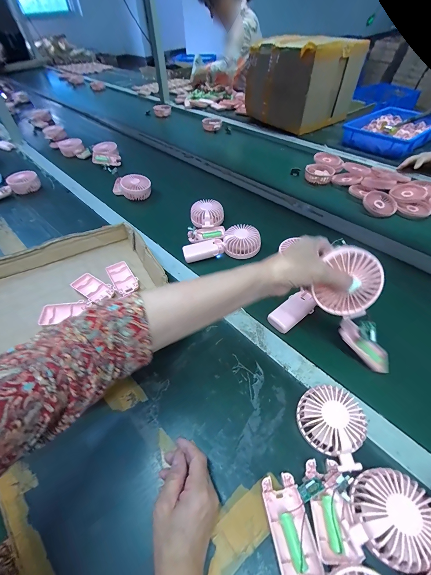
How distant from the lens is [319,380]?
0.42 m

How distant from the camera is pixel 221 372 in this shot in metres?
0.44

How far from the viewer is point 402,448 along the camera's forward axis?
360mm

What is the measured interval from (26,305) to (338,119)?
146.5 centimetres

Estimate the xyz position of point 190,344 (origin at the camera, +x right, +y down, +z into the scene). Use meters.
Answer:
(-0.044, 0.102, 0.477)

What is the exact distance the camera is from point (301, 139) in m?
1.13

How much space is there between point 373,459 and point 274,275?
27.4cm

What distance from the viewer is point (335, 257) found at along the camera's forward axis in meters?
0.33

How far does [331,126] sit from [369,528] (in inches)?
57.52

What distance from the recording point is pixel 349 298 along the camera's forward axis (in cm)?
34.7

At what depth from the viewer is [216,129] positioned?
4.281 feet

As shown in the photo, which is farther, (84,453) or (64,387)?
(84,453)

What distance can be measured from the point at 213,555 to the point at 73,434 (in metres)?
0.24

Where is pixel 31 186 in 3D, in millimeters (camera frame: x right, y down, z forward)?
(-619, -341, 895)

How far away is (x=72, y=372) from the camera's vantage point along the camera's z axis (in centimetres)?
23.7

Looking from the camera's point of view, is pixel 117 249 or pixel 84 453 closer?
pixel 84 453

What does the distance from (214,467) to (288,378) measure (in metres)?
0.17

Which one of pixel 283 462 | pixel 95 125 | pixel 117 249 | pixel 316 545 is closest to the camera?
pixel 316 545

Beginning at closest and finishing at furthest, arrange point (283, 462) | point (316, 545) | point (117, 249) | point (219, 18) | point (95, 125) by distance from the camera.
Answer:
point (316, 545) < point (283, 462) < point (117, 249) < point (95, 125) < point (219, 18)

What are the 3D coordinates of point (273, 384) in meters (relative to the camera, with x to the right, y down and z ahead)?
(0.093, 0.156, 0.425)

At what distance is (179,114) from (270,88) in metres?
0.53

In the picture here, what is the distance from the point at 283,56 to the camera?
1070mm
